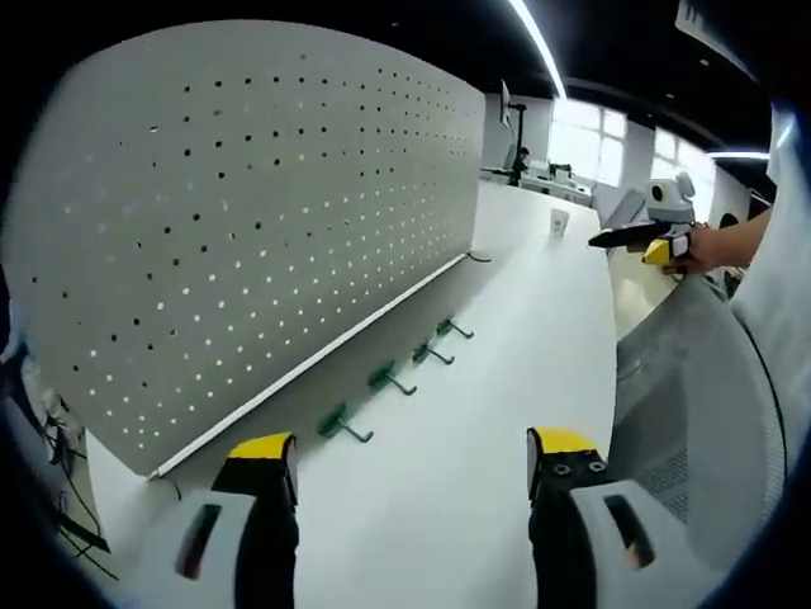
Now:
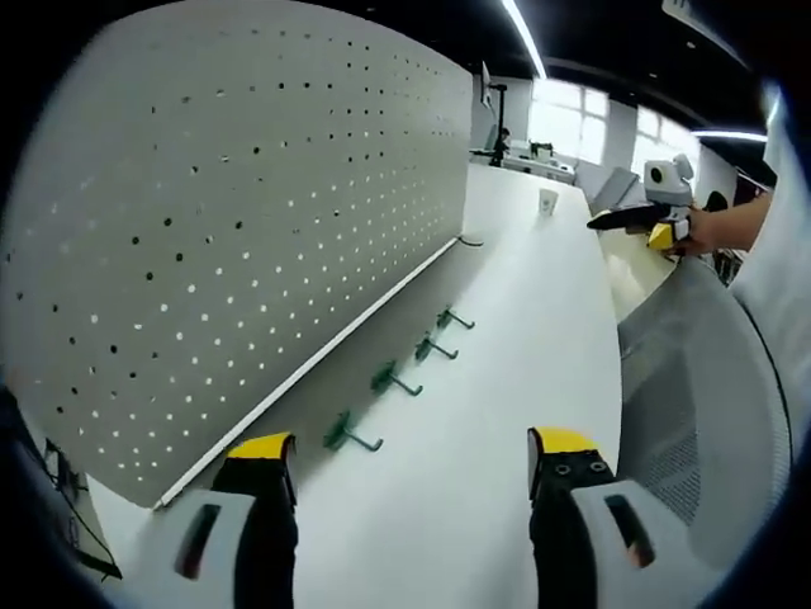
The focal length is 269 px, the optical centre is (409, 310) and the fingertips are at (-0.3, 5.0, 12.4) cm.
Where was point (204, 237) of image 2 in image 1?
[228, 234]
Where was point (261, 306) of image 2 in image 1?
[273, 300]
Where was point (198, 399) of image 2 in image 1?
[207, 378]
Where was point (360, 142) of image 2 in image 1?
[372, 159]
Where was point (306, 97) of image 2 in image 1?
[321, 115]
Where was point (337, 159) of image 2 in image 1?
[350, 173]
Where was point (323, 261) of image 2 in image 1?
[333, 266]
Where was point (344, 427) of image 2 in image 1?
[339, 418]
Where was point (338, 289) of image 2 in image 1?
[346, 293]
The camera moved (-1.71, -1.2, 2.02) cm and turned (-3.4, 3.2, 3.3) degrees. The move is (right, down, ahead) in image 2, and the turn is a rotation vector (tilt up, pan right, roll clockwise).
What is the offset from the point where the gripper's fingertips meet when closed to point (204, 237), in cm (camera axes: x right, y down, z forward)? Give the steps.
Match in image 1: (228, 234)
Lens distortion: too large to triangulate
Depth by eye ≈ 14.0 cm
Right of the camera ≈ -14.2 cm
Down from the camera ≈ -5.0 cm
Offset = (right, down, depth) - fingertips = (-14.2, -5.0, 14.0) - (-0.3, 5.0, 12.4) = (-13.9, -10.0, 1.6) cm
Between the fingers? no
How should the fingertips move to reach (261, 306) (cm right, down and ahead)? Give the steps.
Match in image 1: (273, 300)
Lens distortion: large, but it mostly cancels out here
Without the rotation = (273, 300) rotated by (3.4, -3.2, -3.3) degrees = (252, 292)
Disparity in y = 292 - 306 = -14 px
Pixels from centre = 292 - 310 = -18 px
Depth = (focal length * move down - pixels from centre * move ahead) / disparity = (269 * (-1.2) - (-18) * 2.02) / (-14) = (-322.8 - (-36.36)) / (-14) = -286.44 / (-14) = 20.5 cm
Right of the camera ≈ -12.7 cm
Down from the camera ≈ -0.3 cm
Offset = (right, down, depth) - fingertips = (-12.7, -0.3, 20.5) - (-0.3, 5.0, 12.4) = (-12.4, -5.3, 8.1) cm
Between the fingers? no
